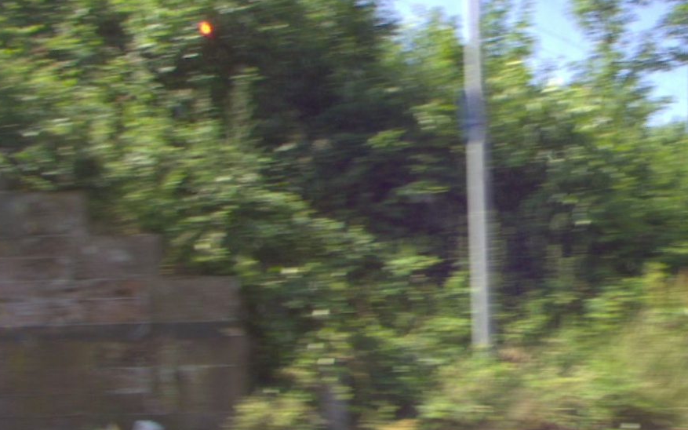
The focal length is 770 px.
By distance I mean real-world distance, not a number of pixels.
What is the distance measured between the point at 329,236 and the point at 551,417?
3.49m

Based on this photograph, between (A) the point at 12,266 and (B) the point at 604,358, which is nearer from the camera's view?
(B) the point at 604,358

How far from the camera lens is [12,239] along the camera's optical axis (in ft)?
28.4

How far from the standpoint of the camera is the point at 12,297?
860 centimetres

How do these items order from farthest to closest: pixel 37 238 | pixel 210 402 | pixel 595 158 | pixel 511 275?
pixel 595 158 > pixel 511 275 > pixel 37 238 > pixel 210 402

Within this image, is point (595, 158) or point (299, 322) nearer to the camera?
point (299, 322)

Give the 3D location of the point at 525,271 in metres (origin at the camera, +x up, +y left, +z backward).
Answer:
(-0.70, -2.41, -10.09)

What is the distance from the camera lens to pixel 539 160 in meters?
10.8

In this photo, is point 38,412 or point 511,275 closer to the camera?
point 38,412

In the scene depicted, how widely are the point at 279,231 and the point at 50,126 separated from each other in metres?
2.64

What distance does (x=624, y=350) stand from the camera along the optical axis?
807cm

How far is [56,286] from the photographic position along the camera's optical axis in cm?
852

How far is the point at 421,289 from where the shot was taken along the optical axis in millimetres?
10517

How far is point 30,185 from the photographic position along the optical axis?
8.62 m

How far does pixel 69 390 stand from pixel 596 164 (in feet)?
22.4

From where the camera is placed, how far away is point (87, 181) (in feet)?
28.8

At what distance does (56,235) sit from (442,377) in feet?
13.6

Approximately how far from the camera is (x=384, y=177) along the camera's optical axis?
10.7 meters

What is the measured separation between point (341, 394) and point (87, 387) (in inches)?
102

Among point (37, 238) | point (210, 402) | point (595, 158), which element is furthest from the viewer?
point (595, 158)

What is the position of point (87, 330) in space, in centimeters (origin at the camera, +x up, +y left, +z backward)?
(-116, 255, -838)

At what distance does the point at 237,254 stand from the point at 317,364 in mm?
1658

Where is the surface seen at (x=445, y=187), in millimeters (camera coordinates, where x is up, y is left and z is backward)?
(358, -1340, -10216)
